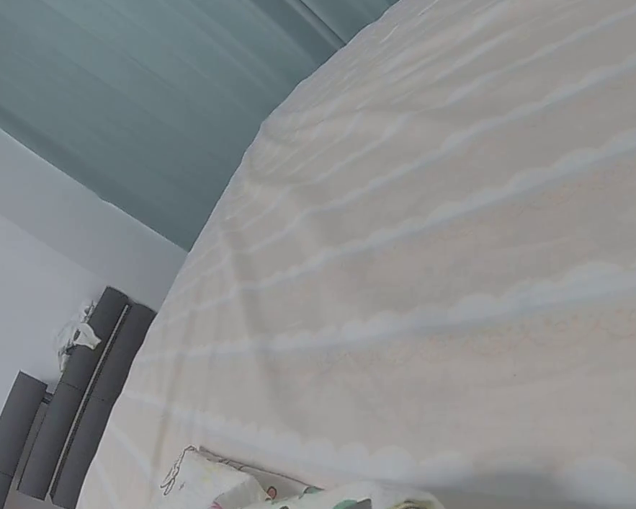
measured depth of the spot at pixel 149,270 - 226 centimeters
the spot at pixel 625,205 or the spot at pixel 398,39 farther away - the spot at pixel 398,39
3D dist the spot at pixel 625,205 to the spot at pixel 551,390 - 9 centimeters
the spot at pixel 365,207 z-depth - 32 centimeters
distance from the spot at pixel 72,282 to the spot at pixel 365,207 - 224 centimeters
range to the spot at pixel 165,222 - 229 centimeters
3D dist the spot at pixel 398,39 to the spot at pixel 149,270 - 208 centimeters
